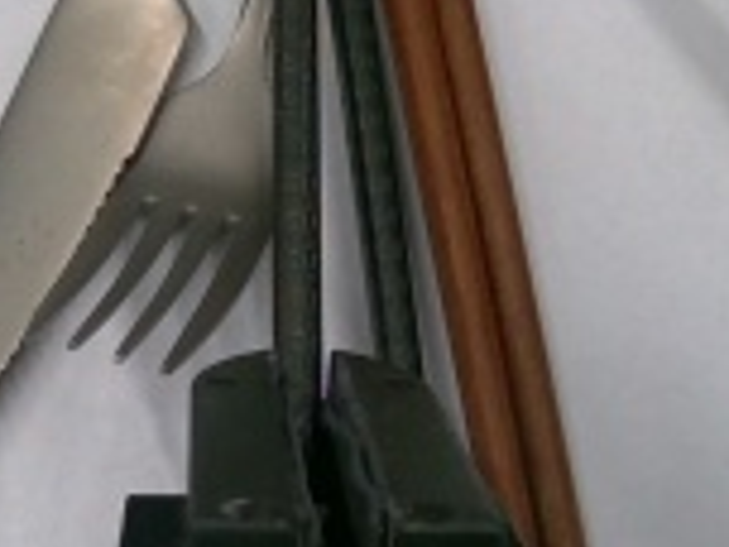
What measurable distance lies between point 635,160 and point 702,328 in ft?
0.087

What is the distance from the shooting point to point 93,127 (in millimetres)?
145

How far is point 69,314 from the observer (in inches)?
5.25

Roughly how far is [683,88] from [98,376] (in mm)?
94

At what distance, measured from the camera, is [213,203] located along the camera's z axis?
14.2cm

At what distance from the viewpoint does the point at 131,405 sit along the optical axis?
0.129 metres

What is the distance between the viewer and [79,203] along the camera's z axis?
0.138 m

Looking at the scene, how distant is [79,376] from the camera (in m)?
0.130

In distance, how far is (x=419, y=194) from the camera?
149 millimetres

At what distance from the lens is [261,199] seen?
14.4cm

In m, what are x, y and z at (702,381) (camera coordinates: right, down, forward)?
(0.042, 0.014, 0.140)

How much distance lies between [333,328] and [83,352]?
0.033 meters

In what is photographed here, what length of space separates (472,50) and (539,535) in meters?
0.069

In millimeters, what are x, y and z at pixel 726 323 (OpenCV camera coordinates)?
(46, 7, 144)

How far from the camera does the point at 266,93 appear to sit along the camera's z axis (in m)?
0.153

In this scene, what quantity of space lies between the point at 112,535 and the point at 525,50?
94 millimetres

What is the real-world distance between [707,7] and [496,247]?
5.7 centimetres

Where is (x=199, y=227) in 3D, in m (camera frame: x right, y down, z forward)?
(-0.023, -0.006, 0.141)
